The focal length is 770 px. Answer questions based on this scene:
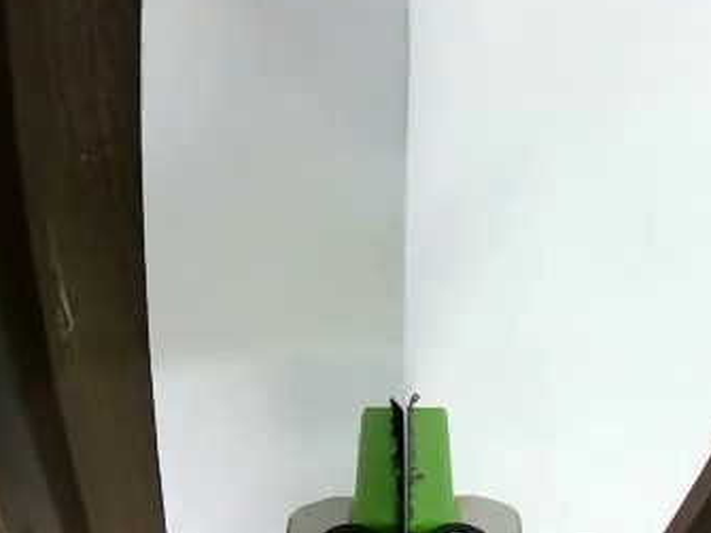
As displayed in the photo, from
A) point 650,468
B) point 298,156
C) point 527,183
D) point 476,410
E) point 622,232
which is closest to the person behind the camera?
point 298,156

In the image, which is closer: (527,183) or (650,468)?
(527,183)

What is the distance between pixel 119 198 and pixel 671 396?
0.20 metres

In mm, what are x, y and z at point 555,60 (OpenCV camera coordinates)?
(43, -45, 159)

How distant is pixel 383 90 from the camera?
151mm

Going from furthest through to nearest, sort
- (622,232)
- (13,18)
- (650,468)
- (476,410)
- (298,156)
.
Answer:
1. (650,468)
2. (476,410)
3. (622,232)
4. (298,156)
5. (13,18)

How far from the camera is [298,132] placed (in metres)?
0.15

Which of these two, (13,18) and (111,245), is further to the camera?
(111,245)

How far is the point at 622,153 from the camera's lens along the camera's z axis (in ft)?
0.59

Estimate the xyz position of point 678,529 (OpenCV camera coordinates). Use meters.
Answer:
(0.151, 0.126, 0.326)

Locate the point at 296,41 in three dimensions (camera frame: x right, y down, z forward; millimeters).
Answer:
(-11, -42, 139)

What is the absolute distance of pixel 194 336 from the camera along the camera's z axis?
0.17 m

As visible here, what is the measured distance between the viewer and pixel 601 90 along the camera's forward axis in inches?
6.58

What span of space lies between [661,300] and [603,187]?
0.178 ft

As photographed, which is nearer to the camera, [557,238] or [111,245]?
[111,245]

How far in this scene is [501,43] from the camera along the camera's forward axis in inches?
5.99

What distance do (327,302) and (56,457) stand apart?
0.08m

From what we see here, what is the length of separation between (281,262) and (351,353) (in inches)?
1.39

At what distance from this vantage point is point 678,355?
23.9 centimetres

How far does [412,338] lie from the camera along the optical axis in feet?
0.64

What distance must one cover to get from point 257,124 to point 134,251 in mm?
38

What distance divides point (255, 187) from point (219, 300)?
0.03 m

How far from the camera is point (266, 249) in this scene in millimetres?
165
